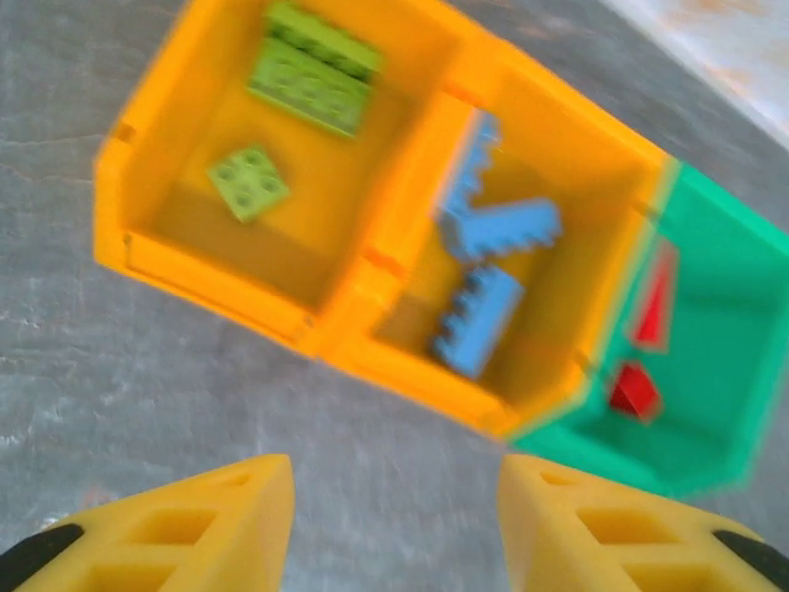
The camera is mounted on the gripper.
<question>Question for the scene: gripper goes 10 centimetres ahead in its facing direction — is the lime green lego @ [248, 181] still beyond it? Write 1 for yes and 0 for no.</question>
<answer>1</answer>
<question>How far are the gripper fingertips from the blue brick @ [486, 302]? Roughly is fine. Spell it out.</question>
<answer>Twenty centimetres.</answer>
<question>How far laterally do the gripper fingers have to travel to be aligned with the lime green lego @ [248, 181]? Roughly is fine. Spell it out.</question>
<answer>Left eight centimetres.</answer>
